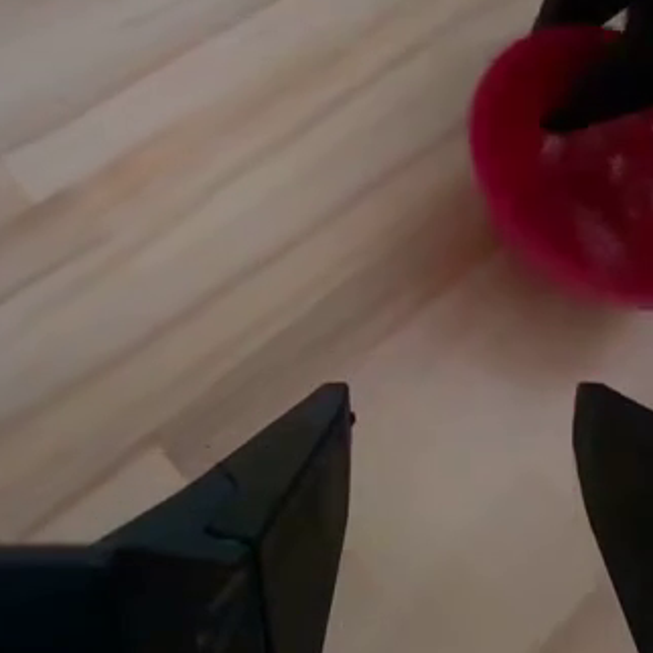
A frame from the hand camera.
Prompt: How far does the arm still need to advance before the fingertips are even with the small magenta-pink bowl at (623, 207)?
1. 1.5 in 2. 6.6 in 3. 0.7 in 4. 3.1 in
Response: 2

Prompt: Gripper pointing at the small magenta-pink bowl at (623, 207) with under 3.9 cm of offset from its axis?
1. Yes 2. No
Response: 2

